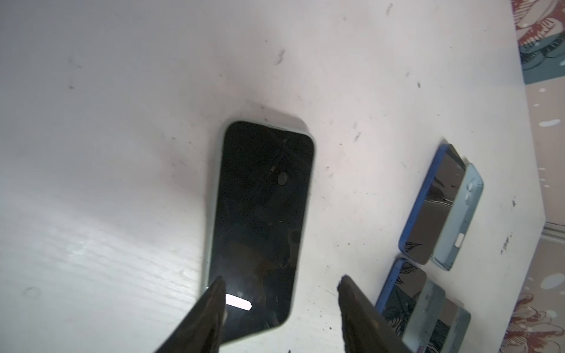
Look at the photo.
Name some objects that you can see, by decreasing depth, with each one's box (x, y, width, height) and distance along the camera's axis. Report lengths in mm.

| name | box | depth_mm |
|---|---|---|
| light blue phone case | [440, 307, 31, 46] | 354 |
| light blue phone case | [431, 164, 53, 107] | 316 |
| light blue phone case | [402, 279, 43, 74] | 287 |
| blue smartphone | [399, 144, 67, 120] | 260 |
| black smartphone | [205, 121, 109, 221] | 146 |

